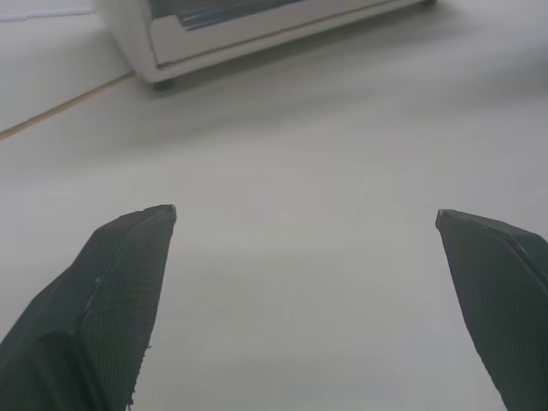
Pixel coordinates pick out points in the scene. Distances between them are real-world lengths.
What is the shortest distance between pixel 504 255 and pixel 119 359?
2.87 inches

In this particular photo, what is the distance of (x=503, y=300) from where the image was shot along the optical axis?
73 millimetres

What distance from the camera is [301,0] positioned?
0.928ft

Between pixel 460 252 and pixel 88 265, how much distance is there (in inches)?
3.14

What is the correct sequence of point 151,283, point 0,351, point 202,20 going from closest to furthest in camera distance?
point 0,351 < point 151,283 < point 202,20

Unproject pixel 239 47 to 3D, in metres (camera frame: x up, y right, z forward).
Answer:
(0.116, -0.025, 0.283)

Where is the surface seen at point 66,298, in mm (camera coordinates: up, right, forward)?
(-15, -33, 62)

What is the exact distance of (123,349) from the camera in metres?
0.071

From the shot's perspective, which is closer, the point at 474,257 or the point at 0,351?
the point at 0,351

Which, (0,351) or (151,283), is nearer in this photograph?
(0,351)

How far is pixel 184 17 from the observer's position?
0.255 metres

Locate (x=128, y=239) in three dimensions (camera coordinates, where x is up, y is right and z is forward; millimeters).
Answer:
(-6, -27, 74)

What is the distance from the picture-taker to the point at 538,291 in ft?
0.212

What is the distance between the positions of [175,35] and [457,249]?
236 millimetres

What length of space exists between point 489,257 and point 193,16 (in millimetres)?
246

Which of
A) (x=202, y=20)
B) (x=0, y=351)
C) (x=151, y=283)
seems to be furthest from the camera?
(x=202, y=20)

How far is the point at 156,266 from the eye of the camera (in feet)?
0.291

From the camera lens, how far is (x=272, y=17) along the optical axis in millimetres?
282

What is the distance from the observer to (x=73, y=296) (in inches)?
2.43

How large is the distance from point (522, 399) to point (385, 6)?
1.062 ft

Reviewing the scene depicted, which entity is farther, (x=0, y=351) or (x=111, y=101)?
(x=111, y=101)

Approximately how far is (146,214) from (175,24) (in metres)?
0.210

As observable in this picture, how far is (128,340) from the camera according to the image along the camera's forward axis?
72mm
